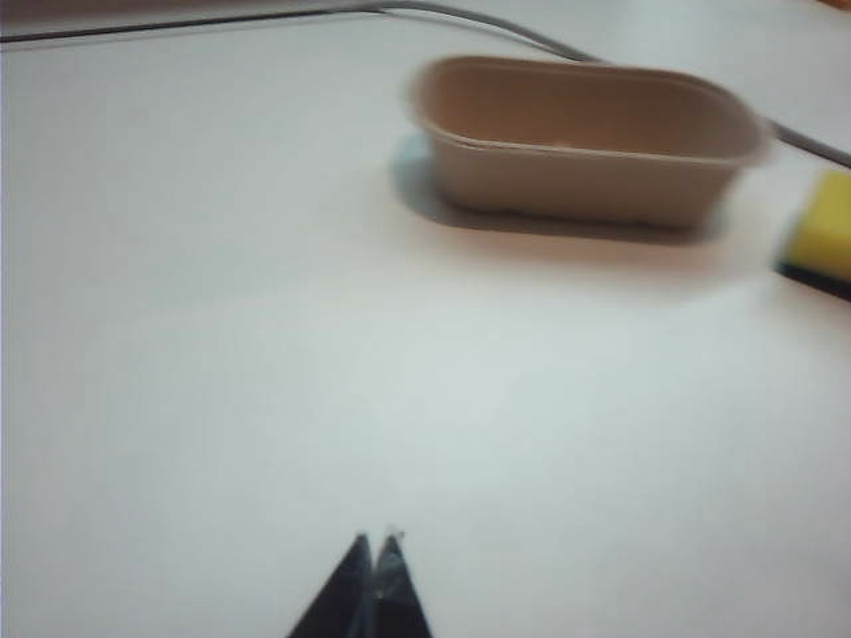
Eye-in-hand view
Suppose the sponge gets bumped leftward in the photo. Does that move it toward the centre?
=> Yes.
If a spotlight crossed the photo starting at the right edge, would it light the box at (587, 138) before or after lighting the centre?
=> Before.
